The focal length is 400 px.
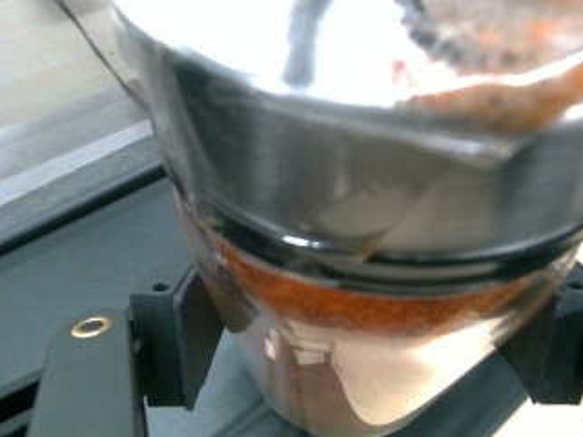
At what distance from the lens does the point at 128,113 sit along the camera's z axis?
5.368 ft

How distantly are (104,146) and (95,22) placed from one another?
1.540 ft

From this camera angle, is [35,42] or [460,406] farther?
[35,42]

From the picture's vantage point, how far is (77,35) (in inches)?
59.33

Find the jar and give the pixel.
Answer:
[381,274]

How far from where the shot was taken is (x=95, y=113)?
5.394 ft

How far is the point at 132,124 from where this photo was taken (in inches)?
62.74

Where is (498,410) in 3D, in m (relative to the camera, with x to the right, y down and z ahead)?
(0.203, 0.189, 0.375)

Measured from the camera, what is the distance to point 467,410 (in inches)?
14.85

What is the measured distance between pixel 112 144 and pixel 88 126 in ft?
0.55

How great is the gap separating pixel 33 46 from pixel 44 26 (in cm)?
8.1

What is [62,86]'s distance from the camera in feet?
5.21

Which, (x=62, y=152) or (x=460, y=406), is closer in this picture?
(x=460, y=406)

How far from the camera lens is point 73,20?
1.47 m

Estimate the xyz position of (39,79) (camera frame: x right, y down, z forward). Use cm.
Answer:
(-93.9, -52.0, 151.5)

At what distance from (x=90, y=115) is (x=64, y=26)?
33.0cm

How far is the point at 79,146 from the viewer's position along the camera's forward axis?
1.53 meters
